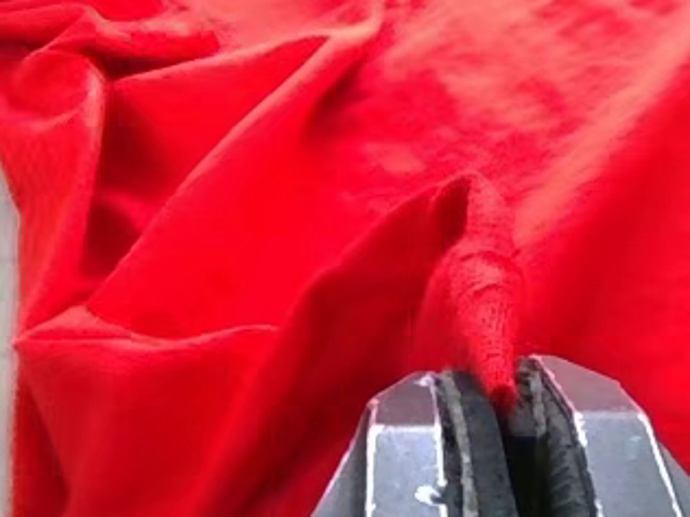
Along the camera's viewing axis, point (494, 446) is 7.3 centimetres out.
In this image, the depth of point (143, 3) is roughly 25.1 centimetres.
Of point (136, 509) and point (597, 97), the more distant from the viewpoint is point (597, 97).
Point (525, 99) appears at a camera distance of 20.3 centimetres.
